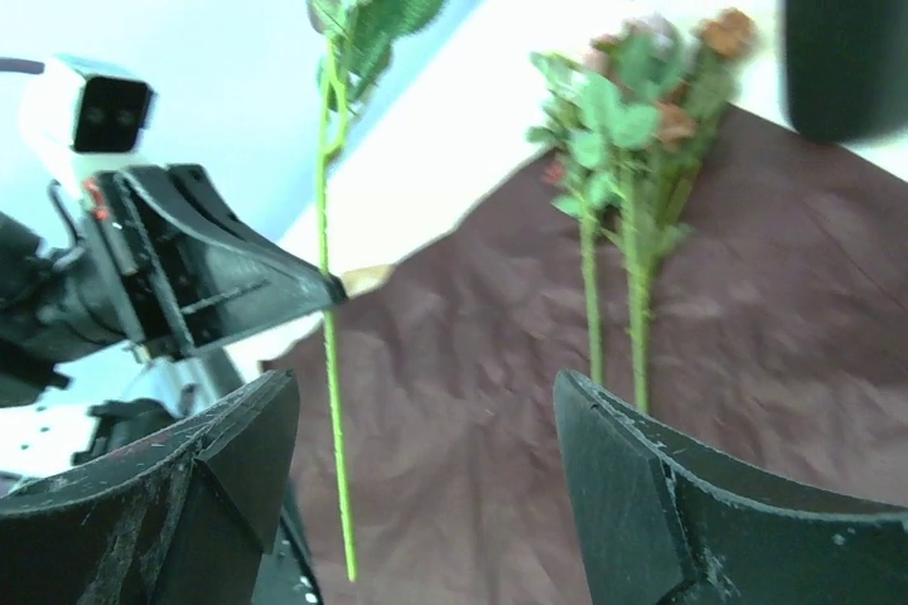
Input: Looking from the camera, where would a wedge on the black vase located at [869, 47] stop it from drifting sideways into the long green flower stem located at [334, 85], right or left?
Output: Left.
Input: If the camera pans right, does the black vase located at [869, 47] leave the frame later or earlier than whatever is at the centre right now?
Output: Later.
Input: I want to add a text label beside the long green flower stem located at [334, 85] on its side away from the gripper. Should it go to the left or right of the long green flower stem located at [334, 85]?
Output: Left.
